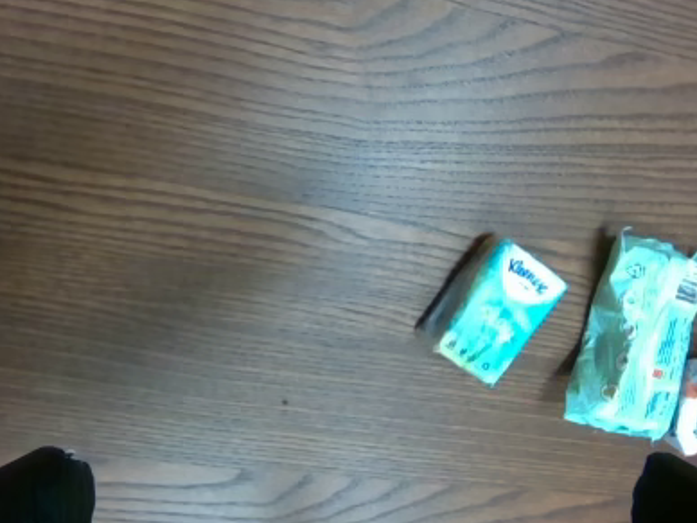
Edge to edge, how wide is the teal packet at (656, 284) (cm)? 6.1cm
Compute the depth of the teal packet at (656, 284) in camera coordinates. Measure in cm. 34.2cm
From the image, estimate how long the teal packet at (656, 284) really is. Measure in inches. 4.5in
